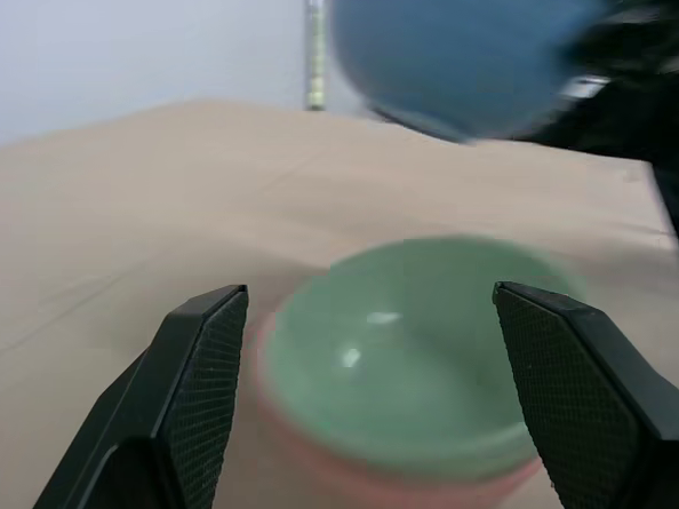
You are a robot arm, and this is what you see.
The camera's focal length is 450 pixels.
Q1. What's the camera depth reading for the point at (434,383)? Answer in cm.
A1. Its depth is about 22.0 centimetres.

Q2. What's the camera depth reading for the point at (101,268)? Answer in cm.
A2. Its depth is about 35.0 centimetres.

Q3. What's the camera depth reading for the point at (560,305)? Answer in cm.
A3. Its depth is about 8.0 centimetres.

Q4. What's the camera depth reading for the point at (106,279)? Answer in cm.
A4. Its depth is about 33.6 centimetres.

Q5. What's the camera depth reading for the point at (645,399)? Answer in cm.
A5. Its depth is about 6.0 centimetres.

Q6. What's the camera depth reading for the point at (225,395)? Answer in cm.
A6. Its depth is about 8.0 centimetres.

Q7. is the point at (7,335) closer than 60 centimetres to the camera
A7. Yes

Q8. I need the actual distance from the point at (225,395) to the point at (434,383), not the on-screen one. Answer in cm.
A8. 15.9 centimetres or so.

